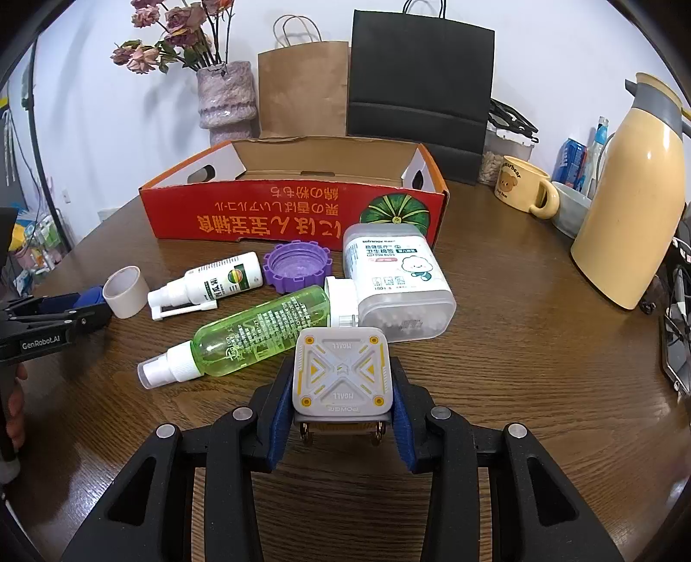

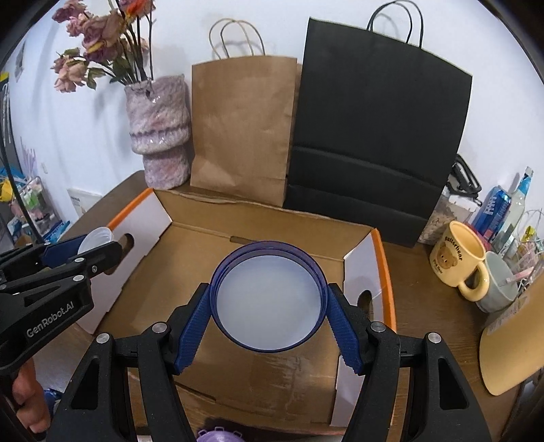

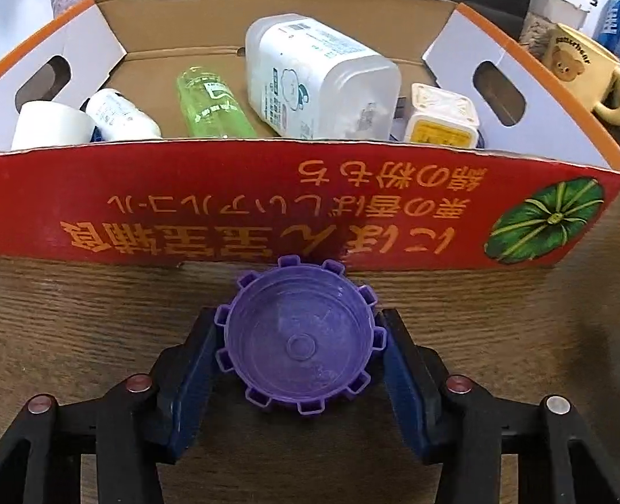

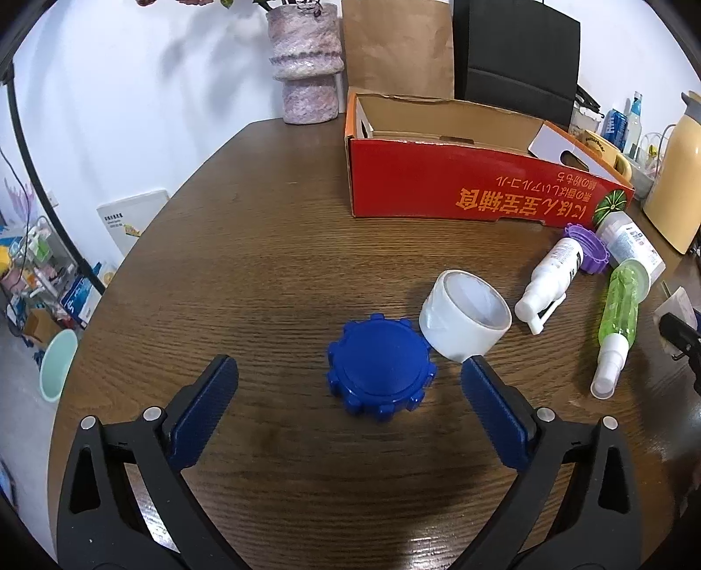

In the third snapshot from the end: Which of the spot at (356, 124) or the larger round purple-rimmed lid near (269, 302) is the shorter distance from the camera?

Between the spot at (356, 124) and the larger round purple-rimmed lid near (269, 302), the one closer to the camera is the larger round purple-rimmed lid near (269, 302).

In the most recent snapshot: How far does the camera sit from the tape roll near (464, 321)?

The distance from the camera to the tape roll near (464, 321) comes out to 109 mm.

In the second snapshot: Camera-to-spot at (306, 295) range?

The estimated depth of the spot at (306, 295) from the camera is 113 mm.

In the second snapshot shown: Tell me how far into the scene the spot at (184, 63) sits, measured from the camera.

The depth of the spot at (184, 63) is 307 mm.

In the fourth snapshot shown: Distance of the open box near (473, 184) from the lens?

Relative to the camera, the open box near (473, 184) sits at a depth of 188 mm.

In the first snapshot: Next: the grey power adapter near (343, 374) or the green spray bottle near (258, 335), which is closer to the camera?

Between the grey power adapter near (343, 374) and the green spray bottle near (258, 335), the one more in the foreground is the grey power adapter.

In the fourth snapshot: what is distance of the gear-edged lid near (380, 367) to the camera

From where the picture was taken, the gear-edged lid near (380, 367) is about 117 mm away.

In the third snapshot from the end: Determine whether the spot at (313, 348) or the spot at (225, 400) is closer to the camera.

Looking at the spot at (313, 348) and the spot at (225, 400), what sits nearer the lens is the spot at (225, 400).

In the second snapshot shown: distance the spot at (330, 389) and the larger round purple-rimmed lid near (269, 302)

Going straight from the spot at (330, 389) to the larger round purple-rimmed lid near (269, 302) covers 140 mm.

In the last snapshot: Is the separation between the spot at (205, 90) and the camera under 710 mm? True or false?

True.

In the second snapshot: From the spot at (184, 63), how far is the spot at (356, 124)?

The spot at (184, 63) and the spot at (356, 124) sit about 369 mm from each other.

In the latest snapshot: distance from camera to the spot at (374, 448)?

The spot at (374, 448) sits 107 mm from the camera.

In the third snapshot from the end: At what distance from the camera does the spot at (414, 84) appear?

The spot at (414, 84) lies at roughly 172 mm from the camera.

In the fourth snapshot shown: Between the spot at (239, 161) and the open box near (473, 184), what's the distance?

A straight line from the spot at (239, 161) to the open box near (473, 184) would be 307 mm long.

